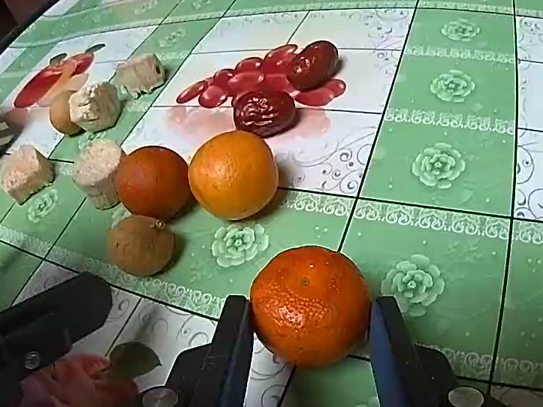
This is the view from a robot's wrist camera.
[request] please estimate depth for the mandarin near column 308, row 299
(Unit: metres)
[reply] 0.112 metres
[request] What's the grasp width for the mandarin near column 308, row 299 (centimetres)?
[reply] 3.0 centimetres
